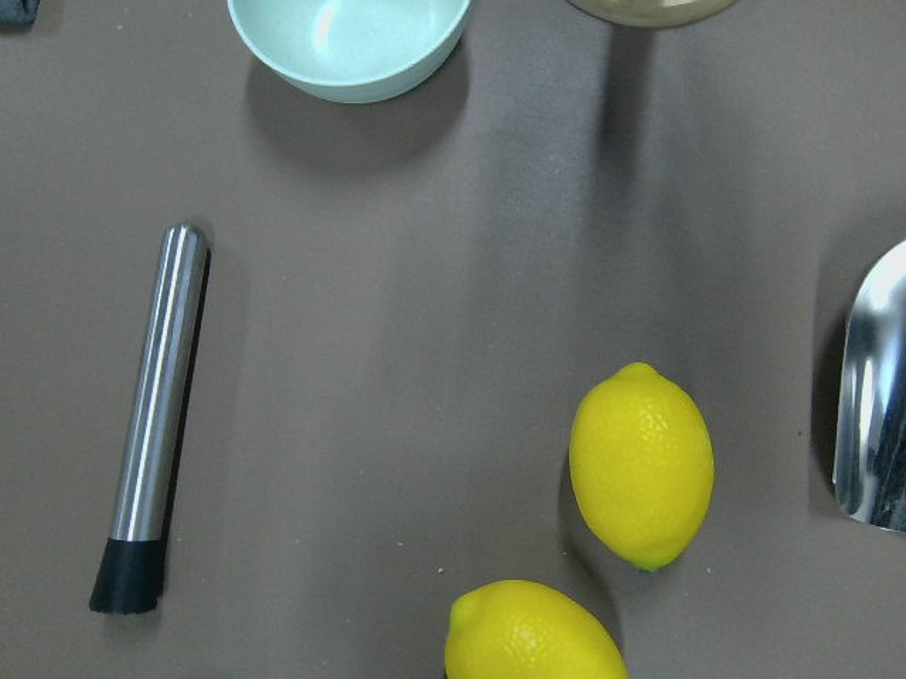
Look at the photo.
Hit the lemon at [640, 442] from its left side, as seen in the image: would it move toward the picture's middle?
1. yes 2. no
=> 2
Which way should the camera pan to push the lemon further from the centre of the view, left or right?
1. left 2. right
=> 1
